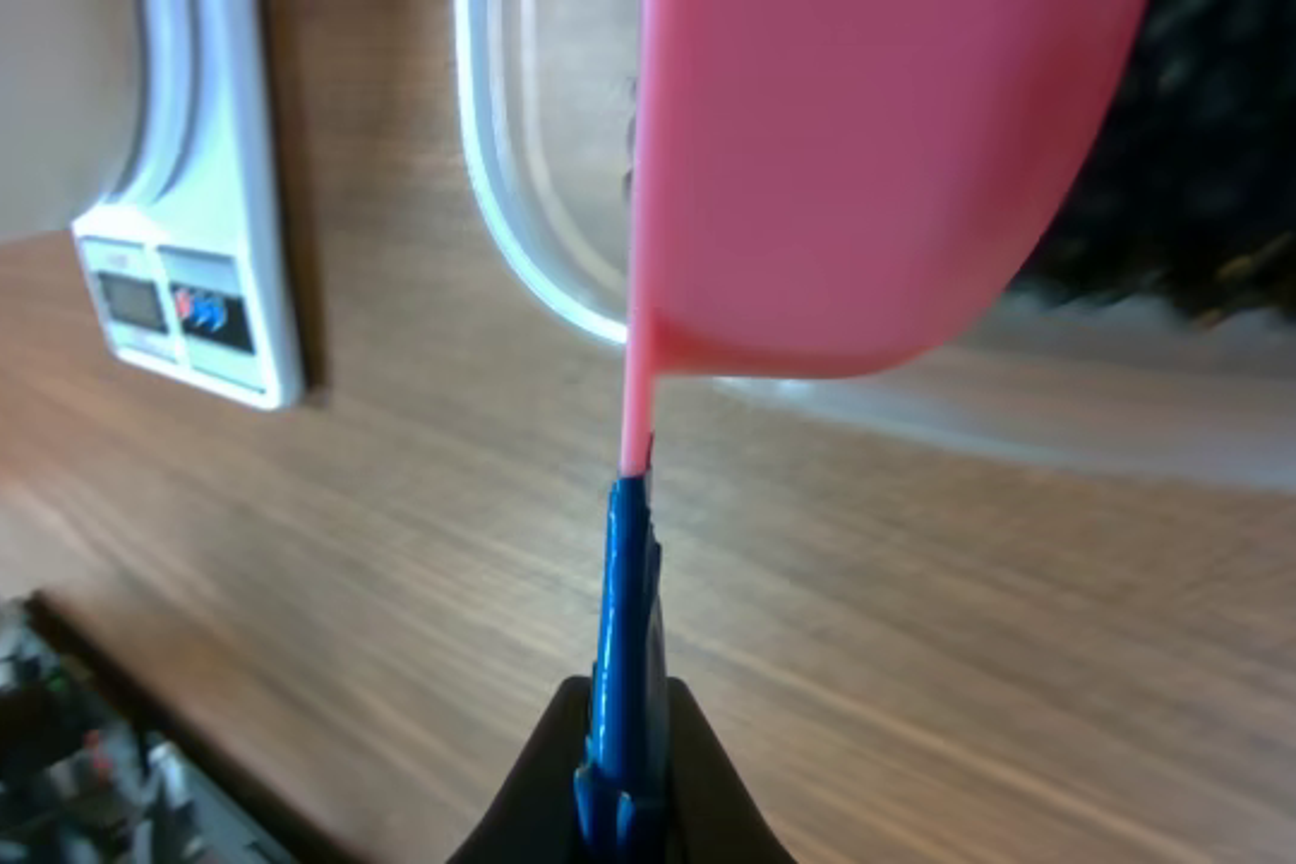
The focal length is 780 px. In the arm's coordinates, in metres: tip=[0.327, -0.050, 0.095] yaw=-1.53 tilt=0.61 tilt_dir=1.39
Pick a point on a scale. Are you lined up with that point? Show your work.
Scale: at (181, 253)
Going straight down, the gripper lands at: (893, 466)
Gap right in the image ≈ -0.281 m
Gap up in the image ≈ 0.036 m
Image right, in the arm's axes = (cos(yaw), sin(yaw)) = (cos(-1.53), sin(-1.53)) = (0.041, -0.999)
Image up, in the arm's axes = (-sin(yaw), cos(yaw)) = (0.999, 0.041)
Move = gap right × image right + gap up × image up = -0.281 × (0.041, -0.999) + 0.036 × (0.999, 0.041) = (0.024, 0.282) m
Goal = tip + move = (0.327, -0.050) + (0.024, 0.282) = (0.351, 0.232) m
Distance to move = √(0.024² + 0.282²) = 0.283 m
Lined up (within 0.02 m)? 0.283 ≥ 0.02, so no
